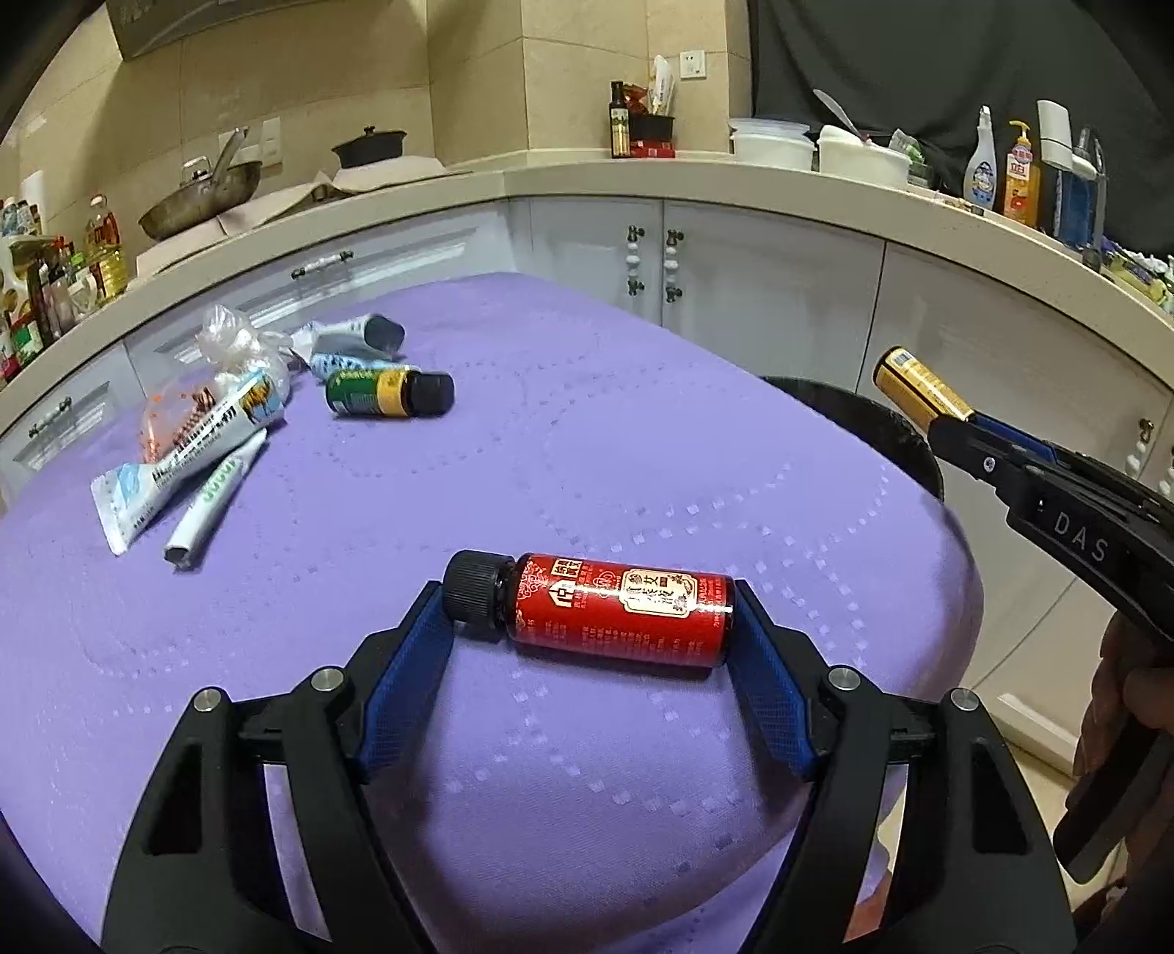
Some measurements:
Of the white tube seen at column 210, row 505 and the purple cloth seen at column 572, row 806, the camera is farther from the white tube.
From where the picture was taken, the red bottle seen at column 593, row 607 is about 103 mm away.
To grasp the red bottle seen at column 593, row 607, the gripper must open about 23 mm.
